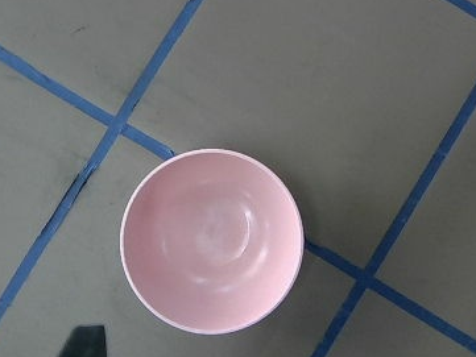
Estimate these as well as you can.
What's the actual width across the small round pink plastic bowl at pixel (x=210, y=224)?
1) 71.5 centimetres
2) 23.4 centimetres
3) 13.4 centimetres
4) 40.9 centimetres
3
